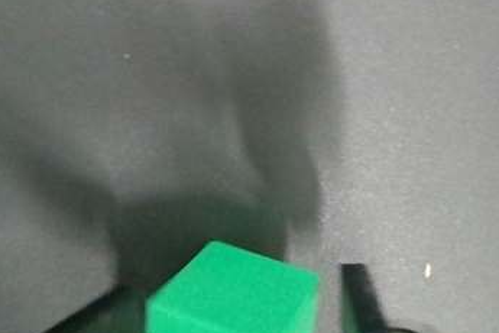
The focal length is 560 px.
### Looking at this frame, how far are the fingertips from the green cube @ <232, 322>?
3.6cm.

